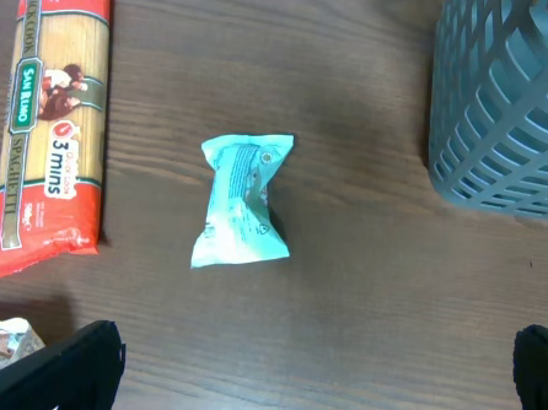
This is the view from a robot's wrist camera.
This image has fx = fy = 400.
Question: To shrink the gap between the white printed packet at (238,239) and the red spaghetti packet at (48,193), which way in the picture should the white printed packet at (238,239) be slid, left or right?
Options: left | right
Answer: left

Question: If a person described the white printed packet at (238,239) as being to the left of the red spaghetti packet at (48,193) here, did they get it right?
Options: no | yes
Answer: no

